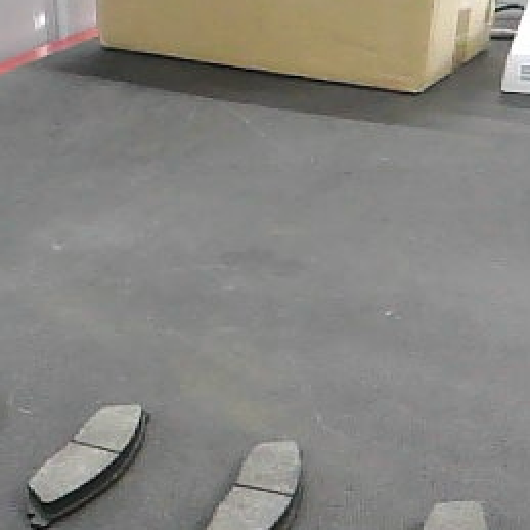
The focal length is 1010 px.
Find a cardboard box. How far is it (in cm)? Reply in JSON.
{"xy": [387, 15], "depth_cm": 114.5}
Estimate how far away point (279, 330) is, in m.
0.703
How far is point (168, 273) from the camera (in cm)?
78.3
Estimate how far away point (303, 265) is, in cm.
79.4
